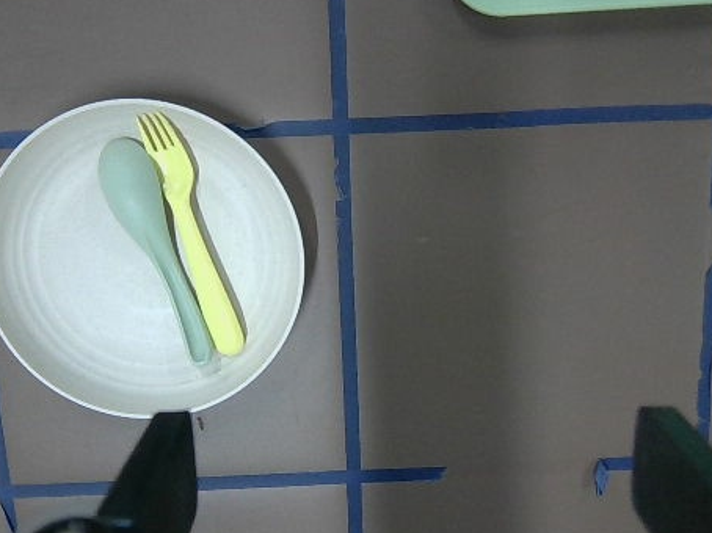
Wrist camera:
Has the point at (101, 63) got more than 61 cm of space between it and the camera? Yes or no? No
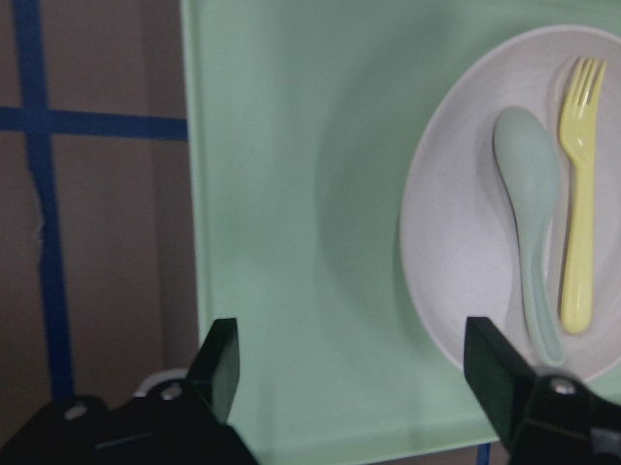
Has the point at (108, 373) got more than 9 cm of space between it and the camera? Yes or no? Yes
